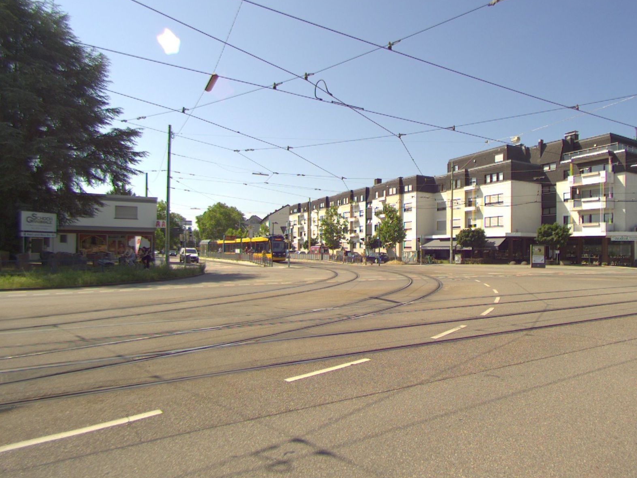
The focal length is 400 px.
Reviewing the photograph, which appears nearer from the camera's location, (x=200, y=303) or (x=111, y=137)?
(x=200, y=303)

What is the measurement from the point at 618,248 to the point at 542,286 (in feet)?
121

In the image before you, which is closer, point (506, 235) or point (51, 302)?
point (51, 302)

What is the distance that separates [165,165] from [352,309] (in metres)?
29.2

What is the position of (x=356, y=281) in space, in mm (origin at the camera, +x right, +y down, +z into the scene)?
(1829, 1918, 18846)

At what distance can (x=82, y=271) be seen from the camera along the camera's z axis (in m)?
20.9

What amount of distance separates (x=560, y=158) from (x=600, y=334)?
49.8 meters

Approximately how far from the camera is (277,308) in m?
10.3

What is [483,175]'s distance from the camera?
5197cm

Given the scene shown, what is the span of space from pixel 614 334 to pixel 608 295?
25.2 feet

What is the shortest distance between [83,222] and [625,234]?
2278 inches

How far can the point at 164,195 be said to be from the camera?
3470 centimetres

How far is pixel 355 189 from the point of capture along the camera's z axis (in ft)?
243

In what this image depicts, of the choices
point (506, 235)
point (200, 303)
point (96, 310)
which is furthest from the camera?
point (506, 235)

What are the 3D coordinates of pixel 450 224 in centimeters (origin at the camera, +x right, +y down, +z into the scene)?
(1618, -172, 4809)

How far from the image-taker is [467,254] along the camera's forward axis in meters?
54.2

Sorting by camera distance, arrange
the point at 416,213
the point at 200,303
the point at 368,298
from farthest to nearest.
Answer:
the point at 416,213, the point at 368,298, the point at 200,303

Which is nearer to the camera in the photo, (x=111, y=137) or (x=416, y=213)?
(x=111, y=137)

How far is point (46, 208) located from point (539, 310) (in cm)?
3196

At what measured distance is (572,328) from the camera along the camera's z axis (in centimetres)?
766

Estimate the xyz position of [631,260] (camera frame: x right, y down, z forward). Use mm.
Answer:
(35331, 2312, 42732)

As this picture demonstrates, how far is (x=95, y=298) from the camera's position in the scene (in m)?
12.6

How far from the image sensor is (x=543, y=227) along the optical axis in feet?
145
